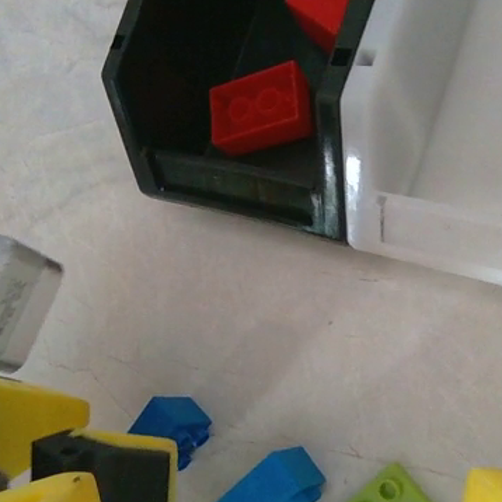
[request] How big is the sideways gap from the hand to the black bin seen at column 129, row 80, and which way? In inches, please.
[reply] 2.6 to the left
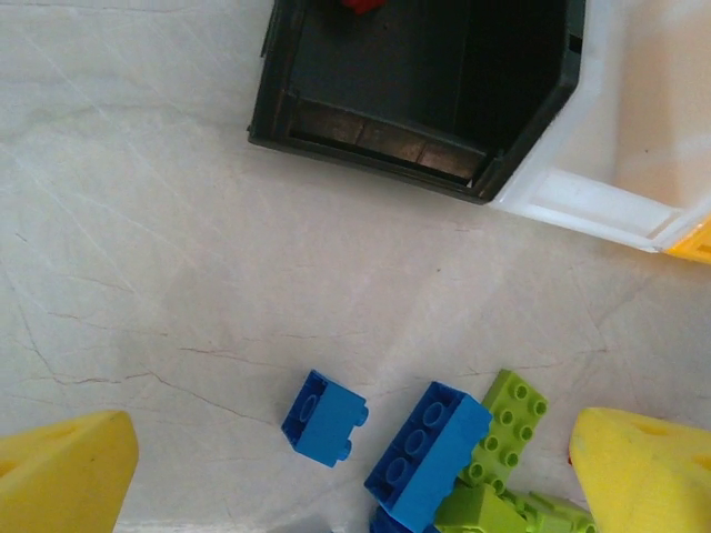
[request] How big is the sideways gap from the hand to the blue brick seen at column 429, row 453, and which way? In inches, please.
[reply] 1.4 to the right
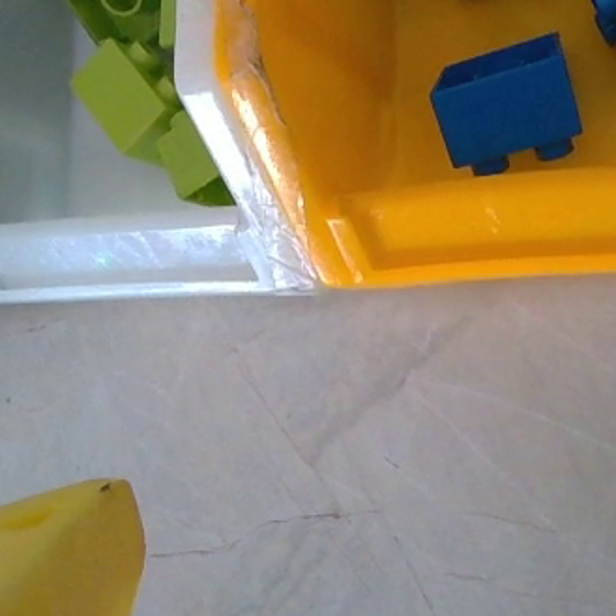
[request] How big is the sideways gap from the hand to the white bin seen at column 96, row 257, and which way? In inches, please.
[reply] 3.4 to the left
